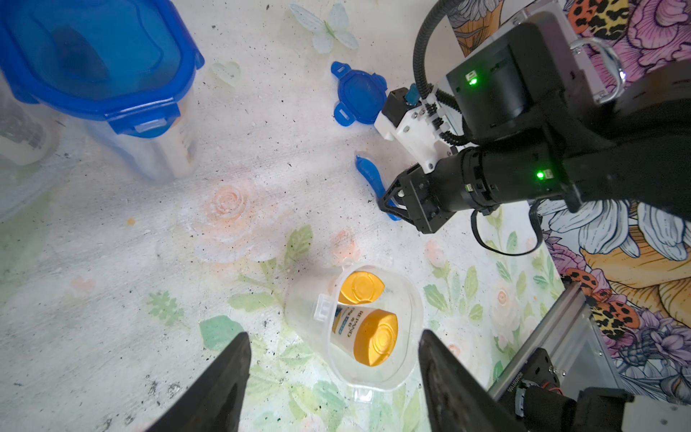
Operator: What's the along-axis gap between the gripper tips and the bottle @ 363,287 (cm)? No need to be exact. Reply in plain English.
Robot: The axial distance from the jaws to the bottle @ 363,287 is 8 cm.
Operator: gripper cam: up or down to line up with the blue lid @ 361,87? Reply in plain English.
Robot: To be aimed dead at the blue lid @ 361,87, I should move in my camera view up.
Operator: The bottle @ 363,287, left or right of the fingertips, and how much (cm)? No need to be exact. Reply in plain English.
Robot: The sideways correction needed to align the end effector with the bottle @ 363,287 is 2 cm right.
Operator: left/right distance from the fingertips to the blue lid @ 361,87
[cm] No need to be exact. Reply in plain English.
Robot: To line the gripper up with the blue lid @ 361,87, it needs to move 4 cm right.
Operator: How far past the fingertips, in the pointing direction, is the blue lid @ 361,87 (cm)? No need to be exact. Reply in plain English.
Robot: Measured along the approach axis, the fingertips are short of the blue lid @ 361,87 by 36 cm.
